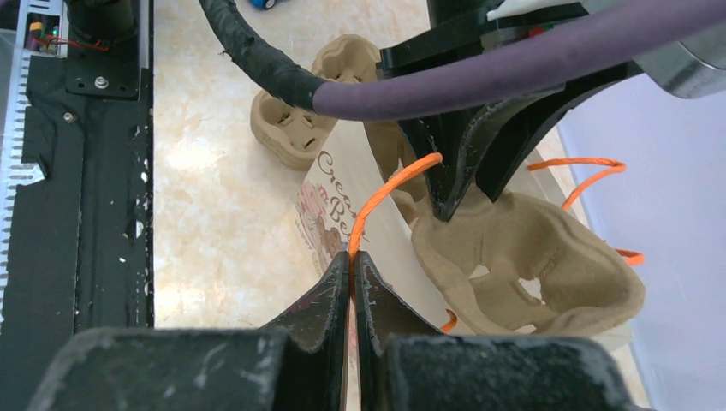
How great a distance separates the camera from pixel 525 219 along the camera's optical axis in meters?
0.229

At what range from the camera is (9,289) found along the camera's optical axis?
338mm

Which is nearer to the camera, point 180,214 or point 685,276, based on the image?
point 180,214

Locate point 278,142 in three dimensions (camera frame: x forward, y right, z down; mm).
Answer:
(414, -95, -73)

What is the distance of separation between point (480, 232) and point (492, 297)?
0.040 m

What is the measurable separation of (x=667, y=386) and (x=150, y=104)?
2.930 ft

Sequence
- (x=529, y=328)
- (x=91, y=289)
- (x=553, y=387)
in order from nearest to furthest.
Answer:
(x=553, y=387) → (x=529, y=328) → (x=91, y=289)

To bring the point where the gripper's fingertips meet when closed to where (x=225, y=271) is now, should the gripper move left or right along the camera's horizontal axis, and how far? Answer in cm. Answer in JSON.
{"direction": "left", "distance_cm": 15.3}

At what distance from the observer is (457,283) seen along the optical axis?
179mm

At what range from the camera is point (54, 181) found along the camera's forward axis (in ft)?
1.241

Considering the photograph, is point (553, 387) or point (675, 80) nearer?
point (553, 387)

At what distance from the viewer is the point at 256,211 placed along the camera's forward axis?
1.491ft

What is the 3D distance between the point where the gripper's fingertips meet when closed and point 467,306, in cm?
6.2

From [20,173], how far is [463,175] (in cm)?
43.7

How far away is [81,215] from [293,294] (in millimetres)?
238

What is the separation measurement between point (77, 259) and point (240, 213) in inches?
6.51

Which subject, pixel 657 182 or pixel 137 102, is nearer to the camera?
pixel 137 102

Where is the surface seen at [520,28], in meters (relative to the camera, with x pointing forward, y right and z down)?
(0.122, 0.052, -0.060)

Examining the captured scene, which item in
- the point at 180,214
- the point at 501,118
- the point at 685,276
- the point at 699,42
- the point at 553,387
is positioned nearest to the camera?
the point at 553,387

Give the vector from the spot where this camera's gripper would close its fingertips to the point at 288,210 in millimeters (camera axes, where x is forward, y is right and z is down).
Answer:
(322, -91, -18)

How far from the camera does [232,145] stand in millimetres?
470

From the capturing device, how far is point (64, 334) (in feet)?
1.124

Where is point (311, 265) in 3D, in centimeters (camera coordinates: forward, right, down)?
(45.9, -6.5, 7.2)

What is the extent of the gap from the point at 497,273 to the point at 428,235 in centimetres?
6.4

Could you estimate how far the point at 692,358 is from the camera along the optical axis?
577mm

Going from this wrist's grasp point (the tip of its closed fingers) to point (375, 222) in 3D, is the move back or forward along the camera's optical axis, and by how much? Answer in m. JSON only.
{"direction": "forward", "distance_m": 0.082}

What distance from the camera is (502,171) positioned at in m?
0.212
